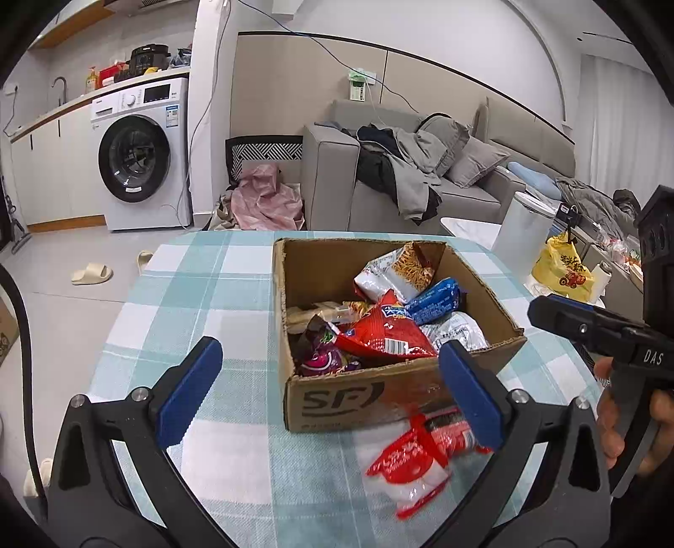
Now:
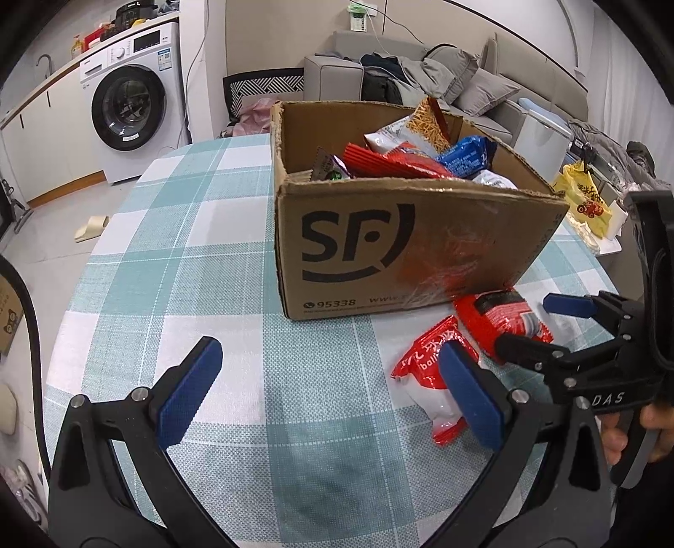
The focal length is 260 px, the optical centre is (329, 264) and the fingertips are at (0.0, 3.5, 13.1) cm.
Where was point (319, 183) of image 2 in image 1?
[316, 378]
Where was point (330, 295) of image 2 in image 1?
[322, 422]
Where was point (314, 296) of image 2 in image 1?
[309, 422]
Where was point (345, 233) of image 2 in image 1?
[333, 398]
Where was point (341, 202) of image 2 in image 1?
[332, 385]
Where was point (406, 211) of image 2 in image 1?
[377, 385]
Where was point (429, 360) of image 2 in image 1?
[393, 465]
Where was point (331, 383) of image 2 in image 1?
[320, 478]
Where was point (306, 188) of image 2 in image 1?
[308, 381]
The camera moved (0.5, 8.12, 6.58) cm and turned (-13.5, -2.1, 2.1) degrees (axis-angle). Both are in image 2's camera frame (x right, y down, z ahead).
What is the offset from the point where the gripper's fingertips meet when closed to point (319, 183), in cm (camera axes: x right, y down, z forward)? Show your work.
In image 1: (316, 378)
Lens distortion: too large to triangulate
Depth by eye ~ 12.7 cm
Right of the camera = (x - centre x) * depth / focal length = (319 - 329) * 12.7 / 260 = -0.5 cm
Down from the camera = (y - centre y) * depth / focal length = (183 - 264) * 12.7 / 260 = -4.0 cm
From the fingertips = (right, down, depth) - fingertips = (-0.5, -4.0, 12.7) - (0.0, 3.5, 13.1) = (-0.5, -7.5, -0.4) cm
Between the fingers? no
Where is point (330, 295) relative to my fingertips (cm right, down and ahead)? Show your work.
In image 1: (322, 422)
Lens distortion: too large to triangulate
Depth by eye ~ 20.2 cm
Right of the camera = (x - centre x) * depth / focal length = (330 - 329) * 20.2 / 260 = 0.1 cm
Down from the camera = (y - centre y) * depth / focal length = (295 - 264) * 20.2 / 260 = 2.4 cm
From the fingertips = (right, down, depth) - fingertips = (0.1, 2.4, 20.2) - (0.0, 3.5, 13.1) = (0.1, -1.1, 7.1) cm
Between the fingers? no
